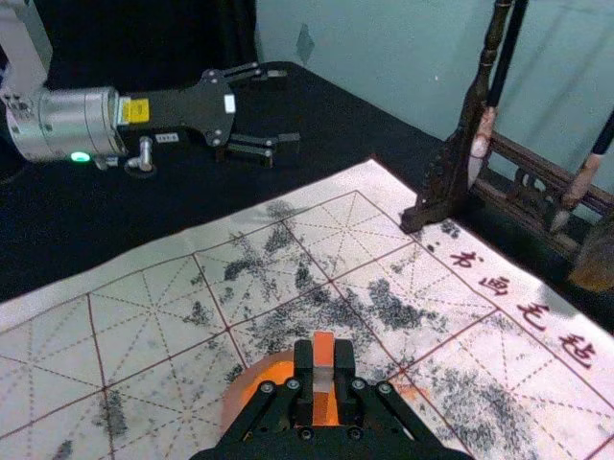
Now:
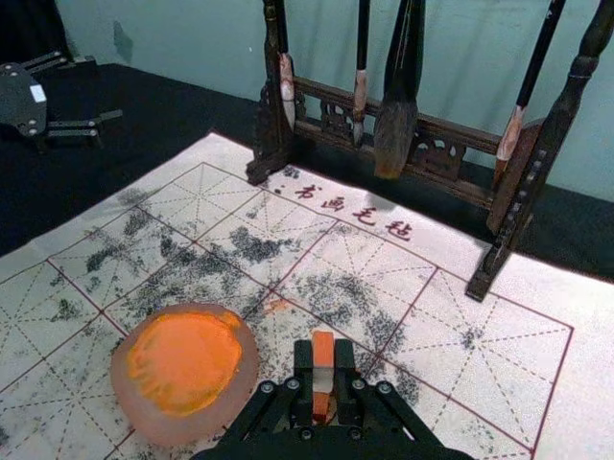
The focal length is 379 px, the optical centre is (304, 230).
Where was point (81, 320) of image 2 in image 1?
[207, 330]
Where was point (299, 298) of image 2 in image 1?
[432, 393]
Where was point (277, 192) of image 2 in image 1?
[430, 249]
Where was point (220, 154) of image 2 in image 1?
[375, 186]
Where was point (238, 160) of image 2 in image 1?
[393, 198]
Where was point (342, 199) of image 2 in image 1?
[506, 282]
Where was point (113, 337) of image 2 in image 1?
[232, 361]
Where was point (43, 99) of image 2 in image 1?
[233, 110]
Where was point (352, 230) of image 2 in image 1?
[513, 328]
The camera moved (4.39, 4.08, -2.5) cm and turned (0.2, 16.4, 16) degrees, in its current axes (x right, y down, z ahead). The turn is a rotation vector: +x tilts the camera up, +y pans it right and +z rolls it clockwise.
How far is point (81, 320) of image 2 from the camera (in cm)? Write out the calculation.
In image 1: (207, 330)
Lens distortion: small
Corrected for the turn = (207, 330) rotated by (-0.2, -16.4, -16) degrees = (117, 385)
Parallax in y = 385 − 320 = 65 px
Pixels from centre = 385 − 230 = 155 px
Depth = (focal length × move down − pixels from centre × move ahead) ÷ parallax = (379 × 4.08 − 155 × (-2.5)) ÷ 65 = (1546.32 − (-387.5)) ÷ 65 = 1933.82 ÷ 65 = 29.8 cm
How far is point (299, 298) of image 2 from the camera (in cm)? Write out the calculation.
In image 1: (432, 393)
Lens distortion: small
Corrected for the turn = (432, 393) rotated by (-0.2, -16.4, -16) degrees = (357, 359)
Parallax in y = 359 − 298 = 61 px
Pixels from centre = 359 − 230 = 129 px
Depth = (focal length × move down − pixels from centre × move ahead) ÷ parallax = (379 × 4.08 − 129 × (-2.5)) ÷ 61 = (1546.32 − (-322.5)) ÷ 61 = 1868.82 ÷ 61 = 30.6 cm
